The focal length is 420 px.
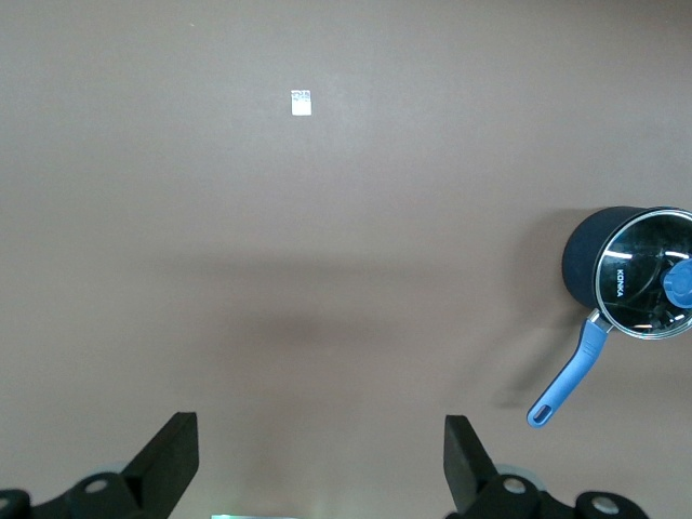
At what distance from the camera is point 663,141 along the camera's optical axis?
22.79 inches

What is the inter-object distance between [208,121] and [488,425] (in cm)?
61.2

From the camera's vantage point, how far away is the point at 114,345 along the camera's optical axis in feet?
1.964

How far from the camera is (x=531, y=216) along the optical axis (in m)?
0.593

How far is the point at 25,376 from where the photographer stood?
0.601m

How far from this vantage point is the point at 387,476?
0.677 metres

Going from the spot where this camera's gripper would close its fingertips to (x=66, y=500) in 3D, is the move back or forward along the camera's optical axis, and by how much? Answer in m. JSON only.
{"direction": "back", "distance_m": 0.064}

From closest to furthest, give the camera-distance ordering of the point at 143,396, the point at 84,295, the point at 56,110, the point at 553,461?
1. the point at 56,110
2. the point at 84,295
3. the point at 143,396
4. the point at 553,461

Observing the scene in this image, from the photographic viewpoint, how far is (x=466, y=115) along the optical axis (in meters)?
0.555

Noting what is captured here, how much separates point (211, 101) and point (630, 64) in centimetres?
55.4

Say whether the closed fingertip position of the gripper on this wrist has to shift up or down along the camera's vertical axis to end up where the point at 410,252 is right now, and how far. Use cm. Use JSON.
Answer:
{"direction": "up", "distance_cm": 7.9}

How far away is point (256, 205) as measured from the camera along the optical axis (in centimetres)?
56.4

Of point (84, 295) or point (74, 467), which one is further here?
point (74, 467)

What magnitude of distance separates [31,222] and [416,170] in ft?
1.702

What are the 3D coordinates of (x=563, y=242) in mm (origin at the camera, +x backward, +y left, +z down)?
(-604, -311, -31)

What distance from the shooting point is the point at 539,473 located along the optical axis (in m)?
0.693

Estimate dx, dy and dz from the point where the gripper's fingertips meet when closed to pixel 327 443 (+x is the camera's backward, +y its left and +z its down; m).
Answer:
(-0.492, 0.025, 0.220)

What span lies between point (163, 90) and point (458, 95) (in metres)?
0.379

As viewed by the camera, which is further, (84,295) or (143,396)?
(143,396)

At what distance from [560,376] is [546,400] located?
0.036 m

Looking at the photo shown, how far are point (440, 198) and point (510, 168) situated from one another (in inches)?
4.14

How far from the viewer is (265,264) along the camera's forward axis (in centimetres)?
58.5

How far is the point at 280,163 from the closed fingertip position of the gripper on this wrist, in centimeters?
44.3

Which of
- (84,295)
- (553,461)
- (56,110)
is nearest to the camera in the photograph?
(56,110)

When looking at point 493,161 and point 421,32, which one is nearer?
point 421,32

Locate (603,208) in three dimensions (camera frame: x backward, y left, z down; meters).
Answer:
(-0.597, -0.365, -0.080)

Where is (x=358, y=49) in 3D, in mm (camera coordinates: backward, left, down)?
(-528, -11, -273)
